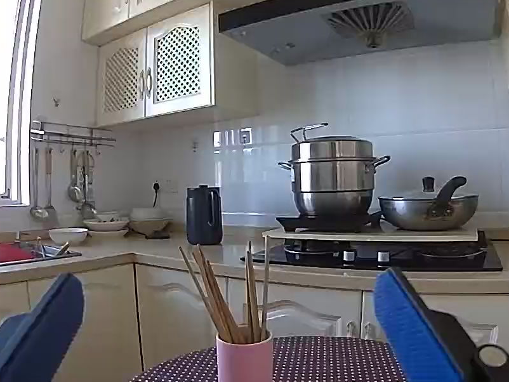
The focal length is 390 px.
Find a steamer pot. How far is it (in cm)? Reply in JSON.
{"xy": [332, 176], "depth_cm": 113.5}
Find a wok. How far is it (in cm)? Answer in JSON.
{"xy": [426, 210], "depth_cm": 92.7}
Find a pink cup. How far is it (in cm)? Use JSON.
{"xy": [244, 370], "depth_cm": 47.2}
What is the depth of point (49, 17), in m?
1.659
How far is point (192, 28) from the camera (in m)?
1.533
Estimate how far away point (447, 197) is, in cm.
85.2
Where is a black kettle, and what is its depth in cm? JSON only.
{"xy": [203, 215], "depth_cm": 147.8}
